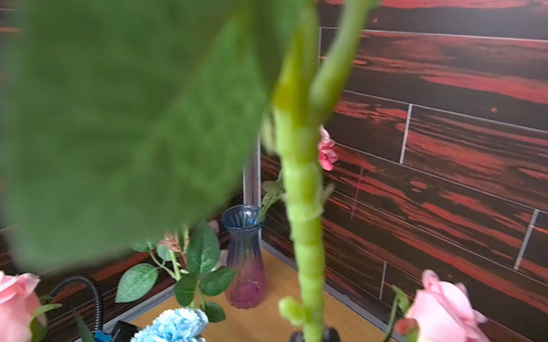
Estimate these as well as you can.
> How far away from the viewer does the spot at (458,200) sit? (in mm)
534 millimetres.
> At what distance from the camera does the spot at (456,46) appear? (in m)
Close to 0.47 metres.
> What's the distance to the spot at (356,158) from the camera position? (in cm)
Approximately 67 centimetres.
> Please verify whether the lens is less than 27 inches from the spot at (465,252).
Yes
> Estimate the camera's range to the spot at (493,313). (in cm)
The depth is 54 centimetres.
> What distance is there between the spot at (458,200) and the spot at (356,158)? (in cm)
About 22 centimetres apart.
